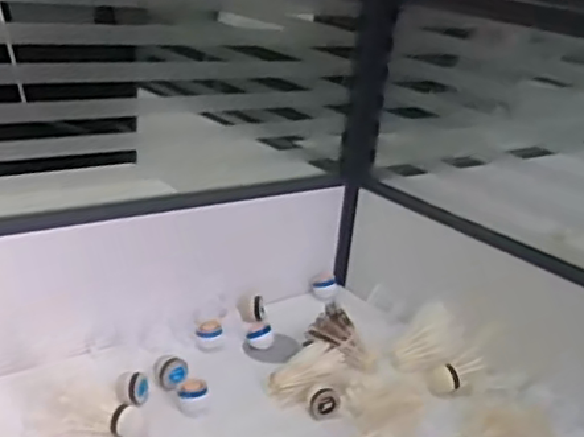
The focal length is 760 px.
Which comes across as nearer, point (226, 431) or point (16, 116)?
point (226, 431)

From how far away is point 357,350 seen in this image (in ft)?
2.342

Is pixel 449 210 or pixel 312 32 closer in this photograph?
pixel 449 210

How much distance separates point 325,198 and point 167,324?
24.5cm

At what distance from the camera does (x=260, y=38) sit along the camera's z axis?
95.4cm

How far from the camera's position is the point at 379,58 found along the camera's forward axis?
0.807 meters

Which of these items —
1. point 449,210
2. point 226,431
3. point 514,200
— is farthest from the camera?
point 449,210

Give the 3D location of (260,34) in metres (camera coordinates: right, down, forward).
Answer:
(-0.037, -0.223, 0.951)

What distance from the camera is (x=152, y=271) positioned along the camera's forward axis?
762 mm

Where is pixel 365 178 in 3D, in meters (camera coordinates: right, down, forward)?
(0.083, -0.044, 0.855)

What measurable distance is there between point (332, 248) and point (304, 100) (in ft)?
0.674

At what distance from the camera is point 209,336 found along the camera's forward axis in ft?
2.414

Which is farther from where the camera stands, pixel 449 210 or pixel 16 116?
pixel 16 116

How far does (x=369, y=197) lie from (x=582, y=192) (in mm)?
273

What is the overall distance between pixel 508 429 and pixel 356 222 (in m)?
0.323

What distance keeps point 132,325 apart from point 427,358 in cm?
29.0

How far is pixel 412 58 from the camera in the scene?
0.827m

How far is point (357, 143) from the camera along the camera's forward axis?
2.791ft

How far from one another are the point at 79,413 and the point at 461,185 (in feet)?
1.352

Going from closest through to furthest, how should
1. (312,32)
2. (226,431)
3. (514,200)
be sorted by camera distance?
(226,431), (514,200), (312,32)

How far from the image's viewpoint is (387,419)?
2.080 ft

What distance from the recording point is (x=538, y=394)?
2.173 ft

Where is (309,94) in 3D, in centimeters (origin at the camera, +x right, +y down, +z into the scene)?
(2.3, -15.4, 96.1)
